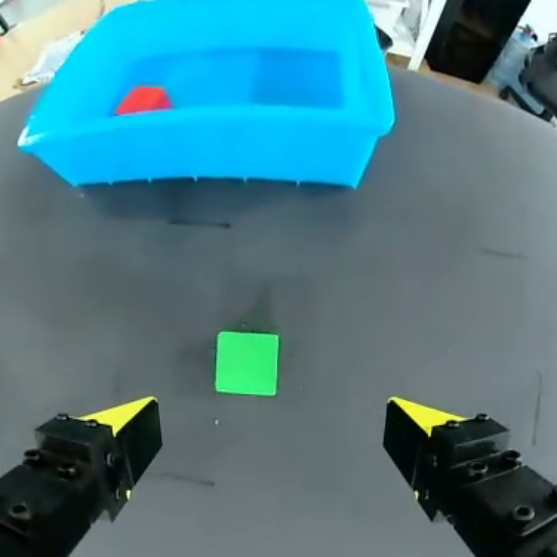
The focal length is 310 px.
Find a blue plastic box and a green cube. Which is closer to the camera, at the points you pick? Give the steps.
Blue plastic box: at (271, 73), depth ≈ 21.1 cm
Green cube: at (246, 362), depth ≈ 14.3 cm
Compare the depths: 14.3 < 21.1
Answer: green cube
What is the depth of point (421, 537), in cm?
14.8
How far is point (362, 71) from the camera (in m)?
0.145
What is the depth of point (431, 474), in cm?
7.0
